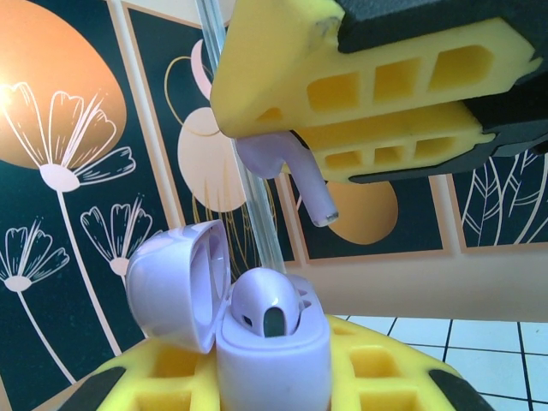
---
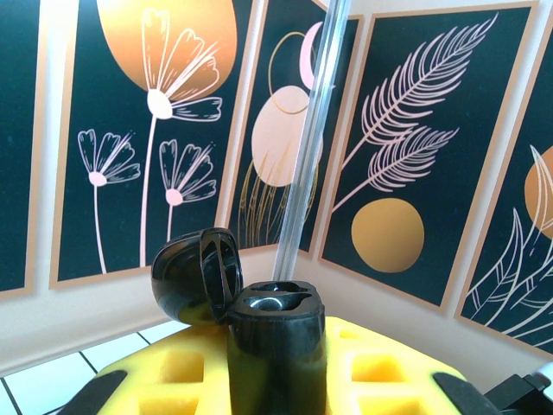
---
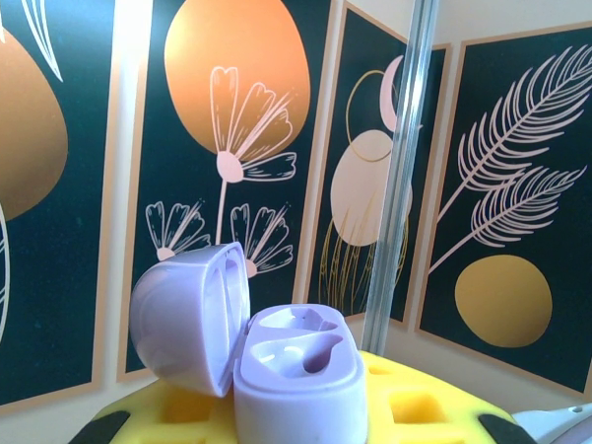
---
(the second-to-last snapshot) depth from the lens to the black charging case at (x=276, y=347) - 65 millimeters.
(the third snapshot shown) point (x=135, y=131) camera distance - 490 millimeters.
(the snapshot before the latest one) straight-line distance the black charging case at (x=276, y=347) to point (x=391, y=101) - 823 millimeters.
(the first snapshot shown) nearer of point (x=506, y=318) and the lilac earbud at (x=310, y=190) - The lilac earbud at (x=310, y=190).
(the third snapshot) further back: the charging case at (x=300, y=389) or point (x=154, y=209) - Point (x=154, y=209).
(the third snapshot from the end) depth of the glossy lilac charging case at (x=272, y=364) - 61 millimeters.
